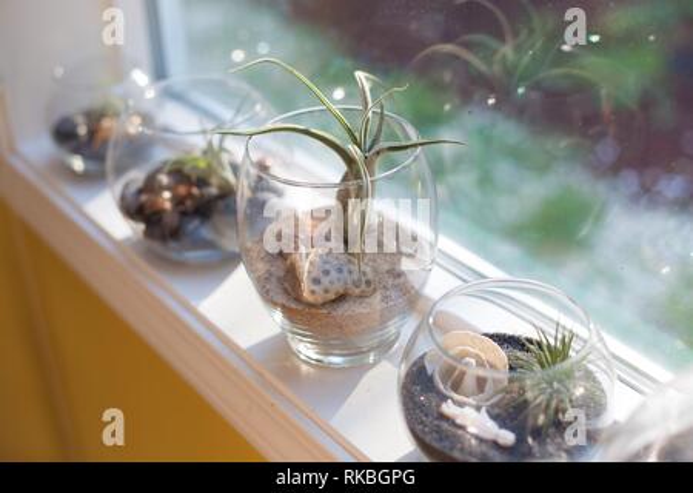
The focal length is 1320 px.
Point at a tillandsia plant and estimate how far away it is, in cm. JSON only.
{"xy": [348, 145], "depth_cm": 71.8}
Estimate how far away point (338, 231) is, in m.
0.726
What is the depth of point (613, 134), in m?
0.760
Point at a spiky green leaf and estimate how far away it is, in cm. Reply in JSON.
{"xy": [301, 131], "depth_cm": 71.8}
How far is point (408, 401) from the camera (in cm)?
69.3
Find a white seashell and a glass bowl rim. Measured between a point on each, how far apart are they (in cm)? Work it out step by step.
White seashell: at (468, 367), depth ≈ 66.5 cm
Glass bowl rim: at (327, 184), depth ≈ 70.6 cm
Gap in the image plane ≈ 11.8 cm
Depth gap = 70.6 - 66.5 = 4.1 cm
Distance = √(gap in the image plane² + depth gap²) = √(11.8² + 4.1²) = 12.5 cm
